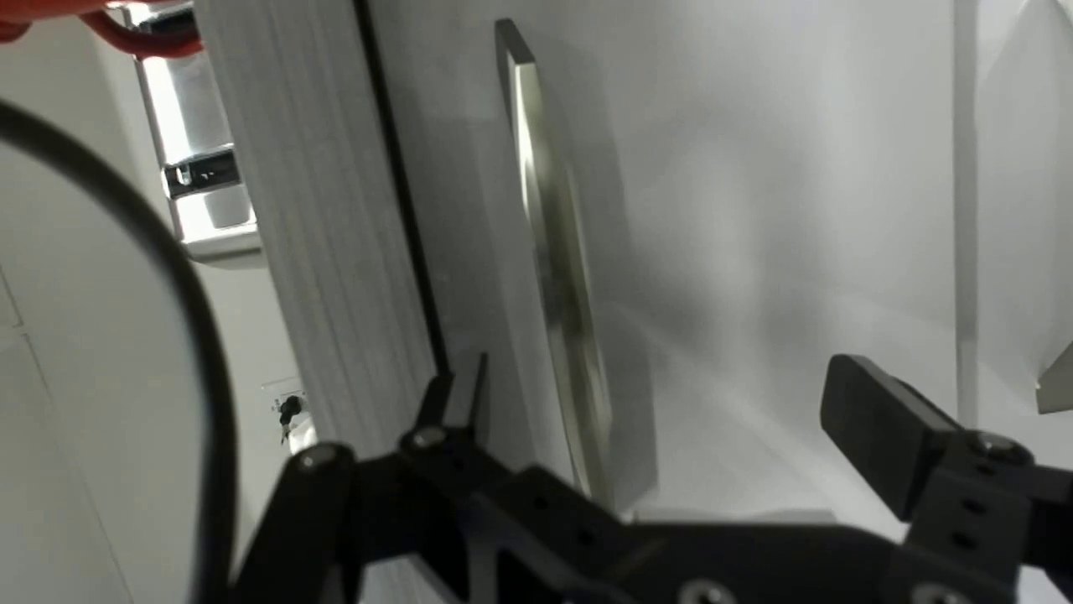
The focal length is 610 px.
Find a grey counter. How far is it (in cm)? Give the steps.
Position in the image: (323, 219)
Edges: (261, 234), (397, 203)
Size in the image = √((397 − 261)² + (234 − 203)²) = 139 px
Real size ≈ 3.6 cm
Distance from the camera = focal length × real size ÷ size in the image = 610 × 3.6 ÷ 139 = 15.8 cm
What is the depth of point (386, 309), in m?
0.171
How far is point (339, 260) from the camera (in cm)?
16.6
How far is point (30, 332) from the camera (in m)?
0.703
